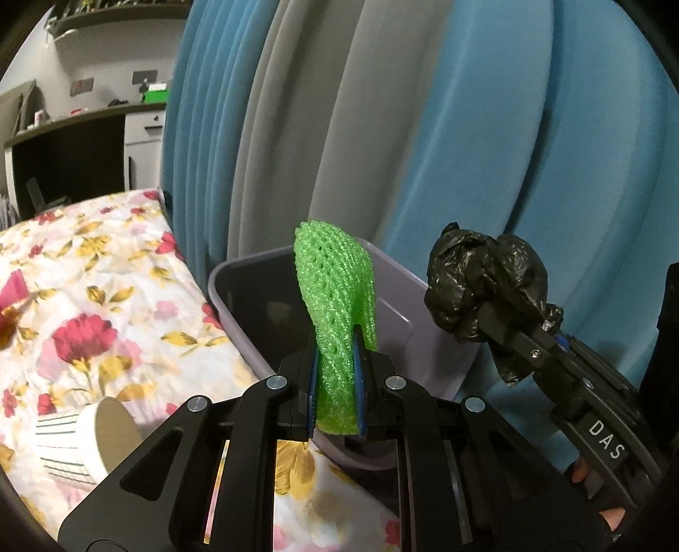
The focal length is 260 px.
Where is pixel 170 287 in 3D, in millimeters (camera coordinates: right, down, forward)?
(-182, 18, 241)

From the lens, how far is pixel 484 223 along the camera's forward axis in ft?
0.80

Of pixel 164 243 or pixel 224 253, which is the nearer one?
pixel 164 243

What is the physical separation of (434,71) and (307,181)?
247mm

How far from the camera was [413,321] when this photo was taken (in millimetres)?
328

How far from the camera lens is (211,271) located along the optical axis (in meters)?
0.59

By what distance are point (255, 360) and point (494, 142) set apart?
299 mm

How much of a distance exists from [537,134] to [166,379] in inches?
16.22

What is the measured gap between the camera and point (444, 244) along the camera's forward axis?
131mm

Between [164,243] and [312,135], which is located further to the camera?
[312,135]

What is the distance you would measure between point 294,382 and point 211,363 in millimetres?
150

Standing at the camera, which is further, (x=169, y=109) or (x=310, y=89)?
(x=169, y=109)

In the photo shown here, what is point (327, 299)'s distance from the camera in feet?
0.39

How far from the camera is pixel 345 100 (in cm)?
27.1

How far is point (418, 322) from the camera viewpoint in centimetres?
32.5

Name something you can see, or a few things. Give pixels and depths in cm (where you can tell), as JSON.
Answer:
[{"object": "green foam net sleeve", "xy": [337, 306]}, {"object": "paper cup", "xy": [85, 442]}, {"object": "black bag", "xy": [484, 280], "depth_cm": 10.6}, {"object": "flowered bedspread", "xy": [85, 306]}, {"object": "purple bin", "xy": [394, 314], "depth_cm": 34.6}]

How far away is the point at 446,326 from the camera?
0.416 ft

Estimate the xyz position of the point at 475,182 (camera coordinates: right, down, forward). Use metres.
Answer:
(0.151, -0.096, 0.237)
